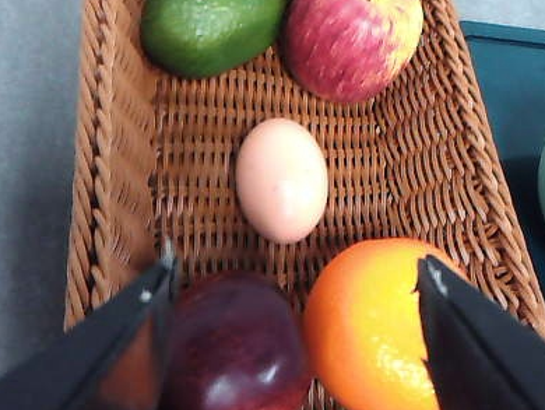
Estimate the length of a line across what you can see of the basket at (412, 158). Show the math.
True size ≈ 19.6 cm
Edges: (80, 101), (484, 113)
Apparent size = sqrt((484 - 80)^2 + (113 - 101)^2) = 404 px
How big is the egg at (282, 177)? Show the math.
True size ≈ 5.9 cm
Edges: (282, 119), (282, 242)
Apparent size = 242 - 119 = 123 px
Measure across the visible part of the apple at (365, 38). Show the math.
True size ≈ 6.7 cm
Edges: (292, 1), (408, 60)
Apparent size = sqrt((408 - 292)^2 + (60 - 1)^2) = 130 px
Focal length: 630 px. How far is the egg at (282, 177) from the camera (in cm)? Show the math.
Depth = focal length * true size / apparent size = 630 * 5.9 / 123 = 30.2 cm
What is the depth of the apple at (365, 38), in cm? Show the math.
Depth = focal length * true size / apparent size = 630 * 6.7 / 130 = 32.5 cm
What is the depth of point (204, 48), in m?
0.306
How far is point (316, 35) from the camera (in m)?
0.319
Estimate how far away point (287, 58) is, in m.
0.348
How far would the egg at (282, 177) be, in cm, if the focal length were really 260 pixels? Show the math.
Depth = focal length * true size / apparent size = 260 * 5.9 / 123 = 12.5 cm
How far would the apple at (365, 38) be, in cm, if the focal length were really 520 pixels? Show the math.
Depth = focal length * true size / apparent size = 520 * 6.7 / 130 = 26.8 cm
